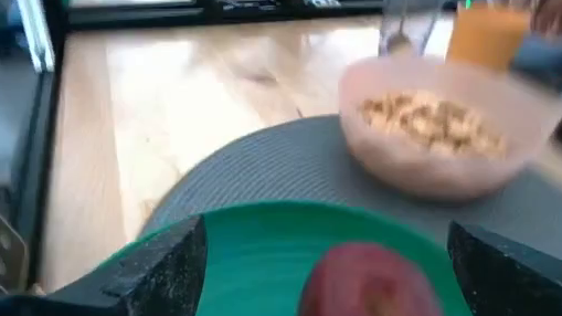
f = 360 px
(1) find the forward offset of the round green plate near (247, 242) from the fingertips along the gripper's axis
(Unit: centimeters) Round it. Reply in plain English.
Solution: In the gripper's forward direction, the gap from the tips to the round green plate near (247, 242) measures 10 centimetres.
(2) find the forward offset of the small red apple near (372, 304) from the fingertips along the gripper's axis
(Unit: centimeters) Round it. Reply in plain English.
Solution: In the gripper's forward direction, the gap from the tips to the small red apple near (372, 304) measures 1 centimetre.
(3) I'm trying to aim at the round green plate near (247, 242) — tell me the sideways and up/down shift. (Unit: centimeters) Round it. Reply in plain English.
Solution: For the TCP to aim directly at the round green plate near (247, 242), the required in-plane correction is 5 centimetres to the left and 6 centimetres down.
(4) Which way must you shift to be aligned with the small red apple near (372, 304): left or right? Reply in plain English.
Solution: To reach the small red apple near (372, 304), the hand has to go right.
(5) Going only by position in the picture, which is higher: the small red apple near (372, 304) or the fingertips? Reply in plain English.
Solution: The fingertips are higher in the picture.
